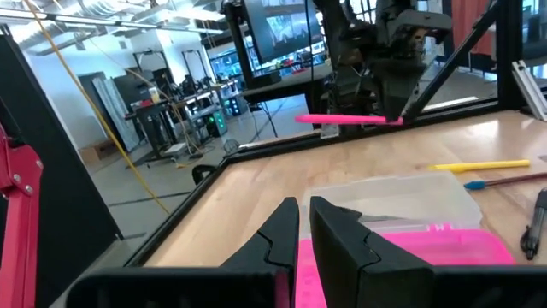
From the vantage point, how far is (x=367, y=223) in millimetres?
348

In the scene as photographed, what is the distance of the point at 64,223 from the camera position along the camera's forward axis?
2.065m

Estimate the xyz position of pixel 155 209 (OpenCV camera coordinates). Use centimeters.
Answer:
(-126.3, 55.0, 290.8)

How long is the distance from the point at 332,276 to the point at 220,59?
203.95 inches

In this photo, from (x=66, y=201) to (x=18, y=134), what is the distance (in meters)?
2.348

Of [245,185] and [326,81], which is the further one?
[326,81]

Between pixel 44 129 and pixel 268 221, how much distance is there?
263.9cm

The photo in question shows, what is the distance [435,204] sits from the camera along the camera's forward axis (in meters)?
0.382

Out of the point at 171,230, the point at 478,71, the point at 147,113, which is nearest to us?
the point at 171,230

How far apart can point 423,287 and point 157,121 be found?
15.518 ft

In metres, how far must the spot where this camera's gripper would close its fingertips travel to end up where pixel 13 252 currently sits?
0.249

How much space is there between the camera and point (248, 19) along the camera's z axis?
1.111 m

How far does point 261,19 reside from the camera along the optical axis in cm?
117.1

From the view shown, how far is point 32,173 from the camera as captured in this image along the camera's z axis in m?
0.255

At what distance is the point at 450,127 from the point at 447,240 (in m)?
0.441

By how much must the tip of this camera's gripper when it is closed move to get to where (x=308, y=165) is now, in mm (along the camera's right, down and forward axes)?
(69, 1, 552)

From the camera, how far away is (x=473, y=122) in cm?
62.4

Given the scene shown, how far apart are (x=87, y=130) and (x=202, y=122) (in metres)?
2.031

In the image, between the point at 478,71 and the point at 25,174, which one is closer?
the point at 25,174

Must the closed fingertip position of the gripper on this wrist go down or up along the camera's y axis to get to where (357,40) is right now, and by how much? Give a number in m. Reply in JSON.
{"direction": "up", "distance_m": 0.166}

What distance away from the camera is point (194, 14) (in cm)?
475.0

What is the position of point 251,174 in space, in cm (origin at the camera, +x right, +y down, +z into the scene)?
(-6.2, 4.4, 71.0)

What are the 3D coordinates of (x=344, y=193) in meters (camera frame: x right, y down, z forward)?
(0.115, 0.061, 0.460)

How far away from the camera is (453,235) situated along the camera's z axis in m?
0.293

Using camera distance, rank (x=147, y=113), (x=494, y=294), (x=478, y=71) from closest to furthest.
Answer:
(x=494, y=294), (x=478, y=71), (x=147, y=113)

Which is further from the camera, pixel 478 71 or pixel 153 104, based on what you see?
pixel 153 104

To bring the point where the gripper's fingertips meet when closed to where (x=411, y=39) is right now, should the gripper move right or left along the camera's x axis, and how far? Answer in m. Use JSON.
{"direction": "right", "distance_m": 0.141}
